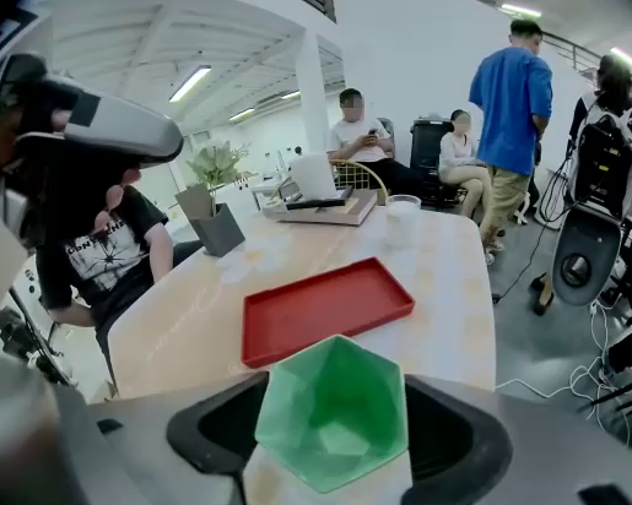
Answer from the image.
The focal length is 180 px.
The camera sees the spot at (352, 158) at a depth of 60.4 in.
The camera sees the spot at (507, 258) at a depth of 43.0 in.
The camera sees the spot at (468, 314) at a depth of 6.4 in.
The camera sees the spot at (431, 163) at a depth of 72.7 in.
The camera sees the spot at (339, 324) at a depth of 7.5 in.
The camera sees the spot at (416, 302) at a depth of 7.7 in.
